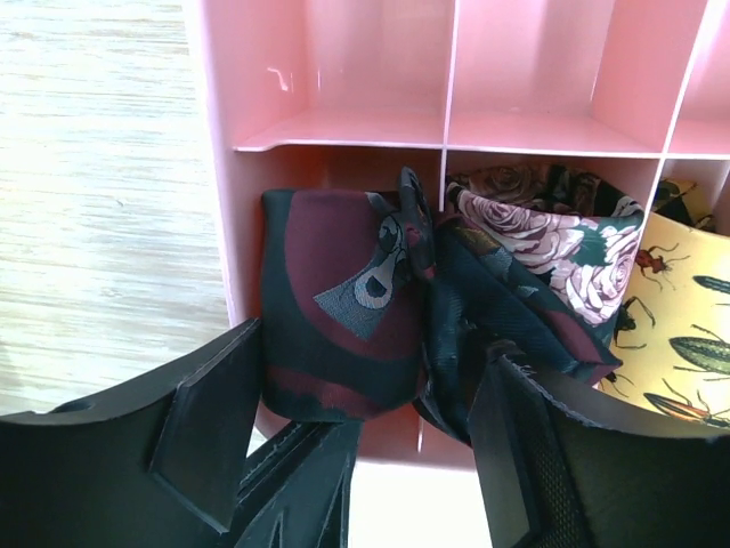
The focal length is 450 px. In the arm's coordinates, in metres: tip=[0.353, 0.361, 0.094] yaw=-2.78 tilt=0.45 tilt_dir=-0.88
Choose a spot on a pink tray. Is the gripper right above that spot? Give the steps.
Pink tray: at (325, 94)
Spot straight below the gripper: (358, 327)
Offset right in the picture ~ -0.026 m
Offset up in the picture ~ 0.067 m
Picture right, in the arm's axes = (cos(yaw), sin(yaw)) = (cos(-2.78), sin(-2.78)) = (-0.935, -0.354)
Picture up, in the arm's axes = (-sin(yaw), cos(yaw)) = (0.354, -0.935)
Move = offset right * picture right + offset up * picture up = -0.026 * (-0.935, -0.354) + 0.067 * (0.354, -0.935) = (0.048, -0.053) m
New position = tip + move = (0.353, 0.361) + (0.048, -0.053) = (0.401, 0.308) m
Distance to move = sqrt(0.048**2 + (-0.053)**2) = 0.072 m
Lined up (within 0.02 m)? 0.072 >= 0.02, so no
